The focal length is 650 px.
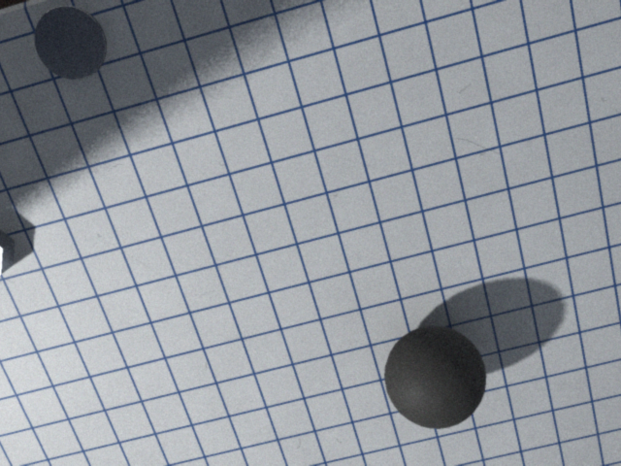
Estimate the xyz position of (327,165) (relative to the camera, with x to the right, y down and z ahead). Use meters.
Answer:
(0.007, -0.026, 0.250)

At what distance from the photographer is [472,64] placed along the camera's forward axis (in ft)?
0.773

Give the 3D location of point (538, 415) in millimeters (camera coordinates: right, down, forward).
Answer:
(100, 80, 280)

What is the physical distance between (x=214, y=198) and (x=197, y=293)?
1.64 inches

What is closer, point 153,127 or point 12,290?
point 153,127

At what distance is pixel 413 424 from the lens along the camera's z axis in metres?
0.284

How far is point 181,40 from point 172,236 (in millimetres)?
76

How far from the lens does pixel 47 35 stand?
0.781 ft

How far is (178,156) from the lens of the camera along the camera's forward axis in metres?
0.252

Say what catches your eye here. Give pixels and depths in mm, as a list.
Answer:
- coin [70, 42]: 238 mm
- ball [435, 377]: 234 mm

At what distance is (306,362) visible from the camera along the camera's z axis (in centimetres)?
27.7

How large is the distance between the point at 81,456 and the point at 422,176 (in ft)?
0.647

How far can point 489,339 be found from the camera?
0.269 metres

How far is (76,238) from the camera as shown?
0.865ft

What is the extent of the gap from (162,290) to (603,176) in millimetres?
182

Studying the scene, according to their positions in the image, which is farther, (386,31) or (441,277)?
(441,277)

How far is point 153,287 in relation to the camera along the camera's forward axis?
0.269m
